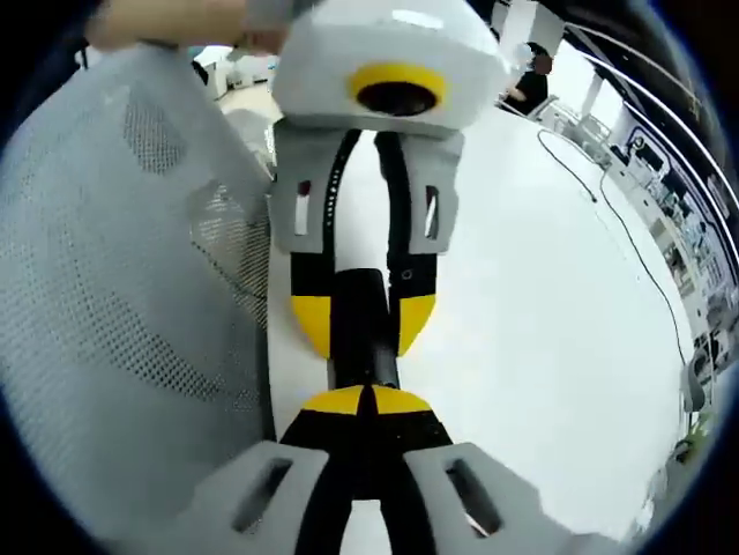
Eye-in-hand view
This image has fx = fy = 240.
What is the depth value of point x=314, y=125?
3.4 inches
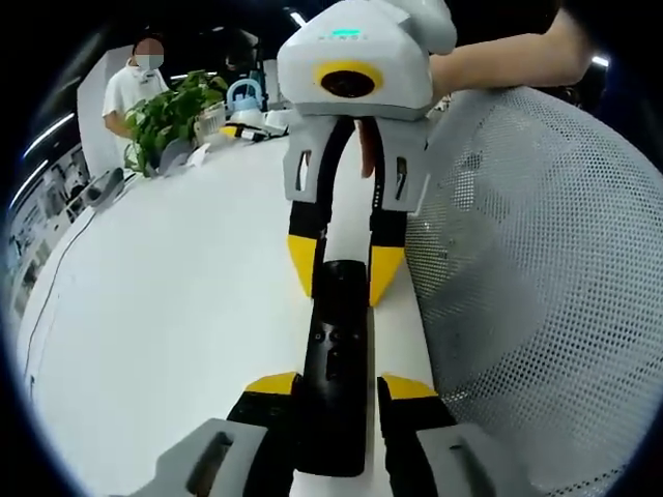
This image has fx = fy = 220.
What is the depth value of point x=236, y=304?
6.2 inches
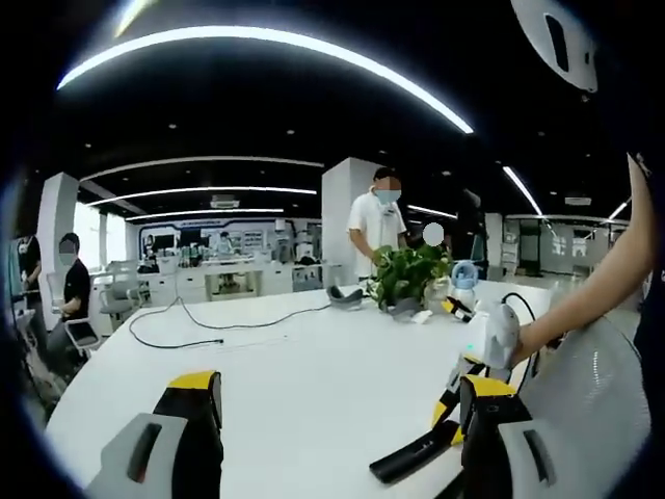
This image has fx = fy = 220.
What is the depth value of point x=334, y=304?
38.1 inches
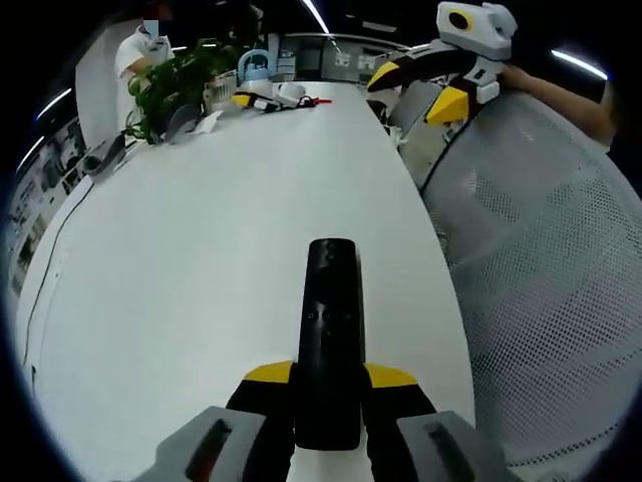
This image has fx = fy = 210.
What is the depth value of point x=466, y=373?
4.8 inches
